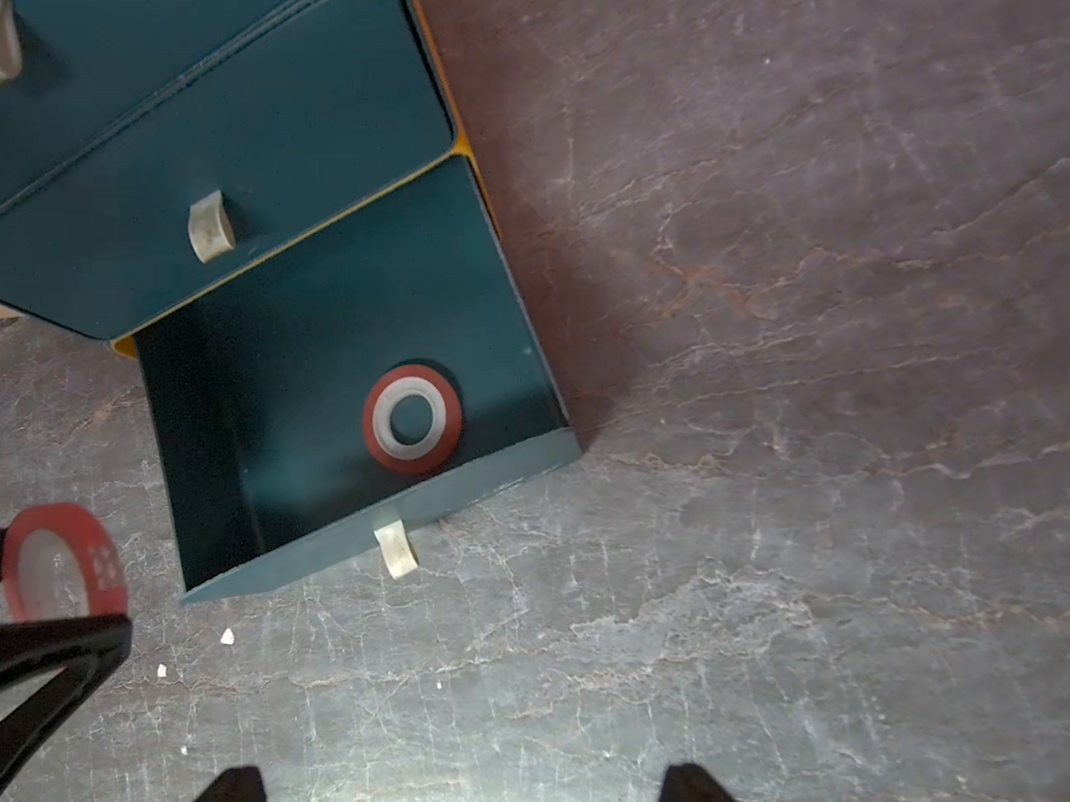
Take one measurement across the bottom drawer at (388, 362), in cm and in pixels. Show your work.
Physical size ≈ 19.1 cm
Edges: (162, 461), (521, 305)
Size in the image = √((521 - 162)² + (461 - 305)²) = 391 px
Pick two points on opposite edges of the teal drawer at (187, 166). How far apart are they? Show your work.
Physical size ≈ 6.7 cm
Edges: (154, 108), (243, 266)
Size in the image = √((243 - 154)² + (266 - 108)²) = 181 px
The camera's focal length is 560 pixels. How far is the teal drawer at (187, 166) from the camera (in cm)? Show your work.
Distance from the camera = focal length · physical size / size in the image = 560 · 6.7 / 181 = 20.7 cm
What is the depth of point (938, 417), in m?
0.225
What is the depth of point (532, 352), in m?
0.277
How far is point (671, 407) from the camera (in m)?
0.257
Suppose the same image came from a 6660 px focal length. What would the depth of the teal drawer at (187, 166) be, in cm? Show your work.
Distance from the camera = focal length · physical size / size in the image = 6660 · 6.7 / 181 = 246.5 cm
